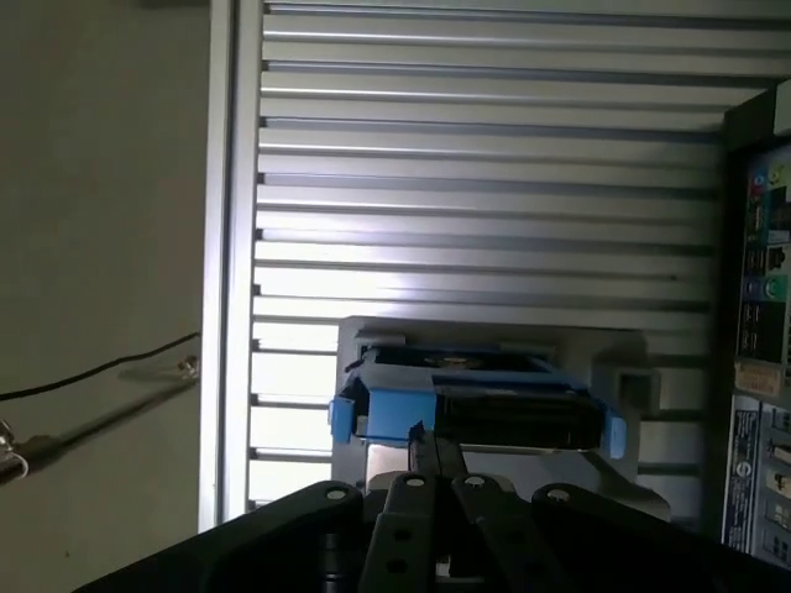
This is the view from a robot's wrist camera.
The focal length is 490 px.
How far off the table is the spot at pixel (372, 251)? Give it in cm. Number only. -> 0.0
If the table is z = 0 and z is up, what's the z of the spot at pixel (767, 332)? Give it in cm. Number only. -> 4.3
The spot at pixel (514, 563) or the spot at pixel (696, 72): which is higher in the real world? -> spot at pixel (514, 563)
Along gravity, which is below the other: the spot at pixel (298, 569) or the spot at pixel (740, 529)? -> spot at pixel (740, 529)
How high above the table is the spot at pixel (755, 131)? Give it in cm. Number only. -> 3.9
